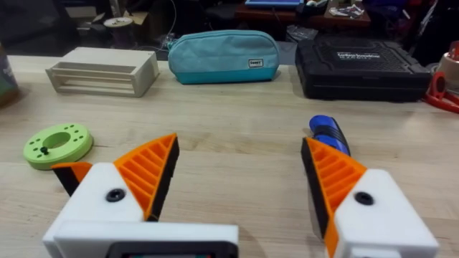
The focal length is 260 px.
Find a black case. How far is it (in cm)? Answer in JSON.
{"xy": [362, 66], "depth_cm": 50.8}
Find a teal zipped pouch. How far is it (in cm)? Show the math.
Position in the image: (223, 56)
Endpoints: (168, 58), (279, 54)
Apparent size = √((279 − 168)² + (58 − 54)²) = 111 px
True size ≈ 23.9 cm
Distance = focal length × true size / apparent size = 260 × 23.9 / 111 = 56.0 cm
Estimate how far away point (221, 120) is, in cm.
47.0
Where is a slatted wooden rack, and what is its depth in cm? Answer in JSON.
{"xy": [102, 71], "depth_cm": 52.8}
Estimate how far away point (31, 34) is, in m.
1.365
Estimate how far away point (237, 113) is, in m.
0.486
